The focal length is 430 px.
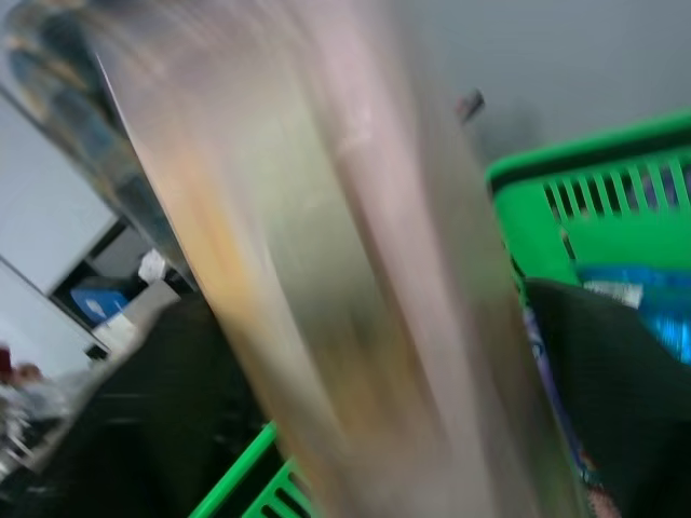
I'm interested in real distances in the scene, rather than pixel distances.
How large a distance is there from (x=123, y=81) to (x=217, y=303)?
1.66 inches

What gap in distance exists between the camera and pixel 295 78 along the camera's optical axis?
0.068 m

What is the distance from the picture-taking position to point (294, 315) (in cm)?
7.4

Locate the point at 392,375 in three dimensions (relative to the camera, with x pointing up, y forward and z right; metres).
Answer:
(-0.020, 0.075, 0.008)

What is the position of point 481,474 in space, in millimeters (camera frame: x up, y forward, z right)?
(-38, 76, 24)

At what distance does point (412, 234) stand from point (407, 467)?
0.044 metres

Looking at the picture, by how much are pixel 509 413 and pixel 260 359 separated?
0.046 m

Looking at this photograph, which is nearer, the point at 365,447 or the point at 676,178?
the point at 365,447

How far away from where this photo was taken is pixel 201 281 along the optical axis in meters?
0.078

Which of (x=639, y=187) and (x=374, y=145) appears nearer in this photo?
(x=374, y=145)

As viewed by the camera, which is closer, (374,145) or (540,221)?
(374,145)

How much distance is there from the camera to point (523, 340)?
7.9 cm

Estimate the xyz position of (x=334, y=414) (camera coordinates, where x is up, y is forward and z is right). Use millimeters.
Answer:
(-28, 78, -2)

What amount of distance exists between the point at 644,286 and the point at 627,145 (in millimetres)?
100

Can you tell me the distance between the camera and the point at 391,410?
0.076 metres

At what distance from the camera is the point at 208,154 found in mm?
73

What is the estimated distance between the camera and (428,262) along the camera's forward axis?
69mm

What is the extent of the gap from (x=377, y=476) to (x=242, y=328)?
38 millimetres

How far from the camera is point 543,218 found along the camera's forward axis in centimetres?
36.6

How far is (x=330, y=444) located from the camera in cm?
8.0
